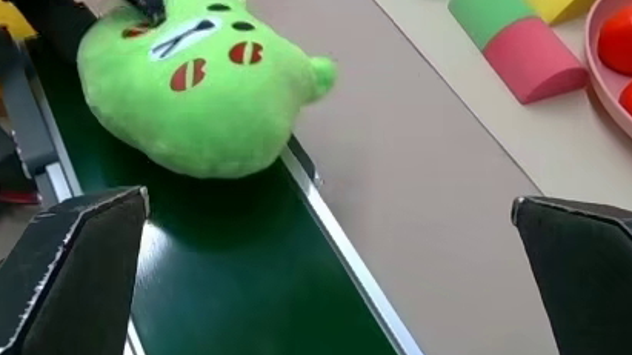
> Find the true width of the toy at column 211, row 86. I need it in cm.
9.8 centimetres
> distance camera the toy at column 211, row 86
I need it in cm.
23.4 centimetres
